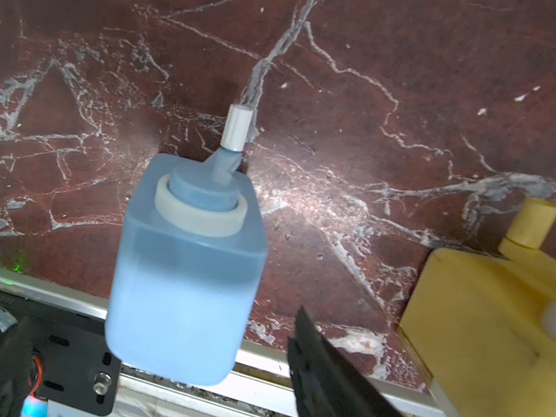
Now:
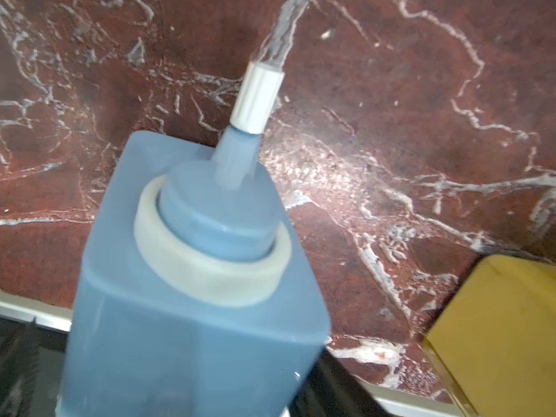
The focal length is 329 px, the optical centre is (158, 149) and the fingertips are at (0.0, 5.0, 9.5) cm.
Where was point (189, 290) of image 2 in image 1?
[187, 227]
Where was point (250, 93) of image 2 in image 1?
[231, 124]
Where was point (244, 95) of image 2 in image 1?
[227, 125]
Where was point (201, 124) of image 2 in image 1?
[203, 148]
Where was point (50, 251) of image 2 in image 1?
[94, 248]
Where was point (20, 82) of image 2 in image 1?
[80, 122]
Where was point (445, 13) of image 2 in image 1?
[364, 69]
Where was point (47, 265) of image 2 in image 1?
[91, 260]
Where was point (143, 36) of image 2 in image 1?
[162, 90]
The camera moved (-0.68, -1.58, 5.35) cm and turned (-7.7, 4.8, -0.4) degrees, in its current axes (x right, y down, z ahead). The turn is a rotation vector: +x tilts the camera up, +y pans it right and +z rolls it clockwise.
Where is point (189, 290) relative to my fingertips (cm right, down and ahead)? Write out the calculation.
Same point in image 1: (187, 227)
Lens distortion: small
Without the rotation = (187, 227) rotated by (7.7, -4.8, 0.4) degrees = (159, 181)
Shift in y = 181 - 290 = -109 px
Pixels from centre = 181 - 149 = 32 px
Depth = (focal length * move down - pixels from centre * move ahead) / shift = (329 * (-1.58) - 32 * 5.35) / (-109) = (-519.82 - 171.2) / (-109) = -691.02 / (-109) = 6.3 cm
Right of the camera ~ 0.6 cm
Down from the camera ~ 2.5 cm
Offset = (right, down, depth) - fingertips = (0.6, 2.5, 6.3) - (0.0, 5.0, 9.5) = (0.6, -2.5, -3.2) cm
Between the fingers? no
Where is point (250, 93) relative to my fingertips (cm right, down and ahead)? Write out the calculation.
Same point in image 1: (231, 124)
Lens distortion: small
Without the rotation = (231, 124) rotated by (7.7, -4.8, 0.4) degrees = (204, 80)
Shift in x = 204 - 250 = -46 px
Pixels from centre = 204 - 158 = 46 px
Depth = (focal length * move right - pixels from centre * move ahead) / shift = (329 * (-0.68) - 46 * 5.35) / (-46) = (-223.72 - 246.1) / (-46) = -469.82 / (-46) = 10.2 cm
Right of the camera = (x - centre x) * depth / focal length = (250 - 158) * 10.2 / 329 = 2.9 cm
Down from the camera = (y - centre y) * depth / focal length = (93 - 149) * 10.2 / 329 = -1.7 cm
Offset = (right, down, depth) - fingertips = (2.9, -1.7, 10.2) - (0.0, 5.0, 9.5) = (2.9, -6.7, 0.7) cm
Between the fingers? no
